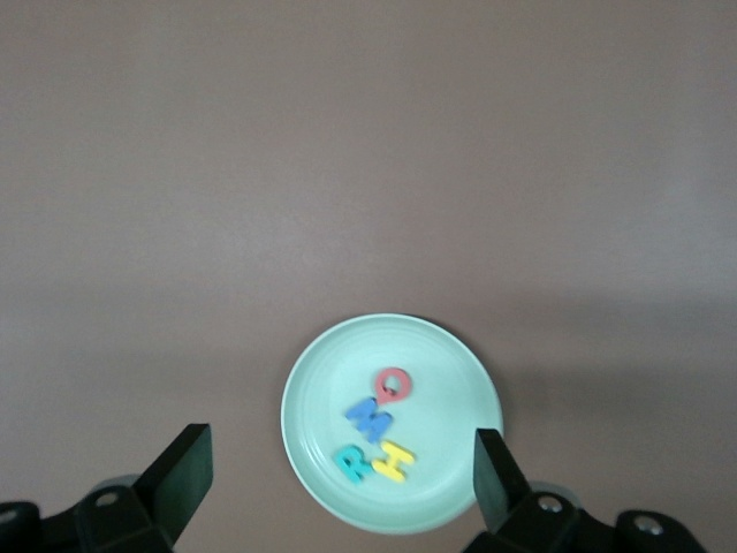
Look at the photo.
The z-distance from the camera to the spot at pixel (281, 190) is 17.3 inches.
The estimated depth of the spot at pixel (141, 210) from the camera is 18.1 inches.
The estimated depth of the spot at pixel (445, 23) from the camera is 16.3 inches.
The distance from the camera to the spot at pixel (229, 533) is 17.8 inches.
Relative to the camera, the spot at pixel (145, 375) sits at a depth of 18.2 inches.
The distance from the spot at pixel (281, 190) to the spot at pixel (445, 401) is 10.1 inches.
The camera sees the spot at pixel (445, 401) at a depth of 16.3 inches.
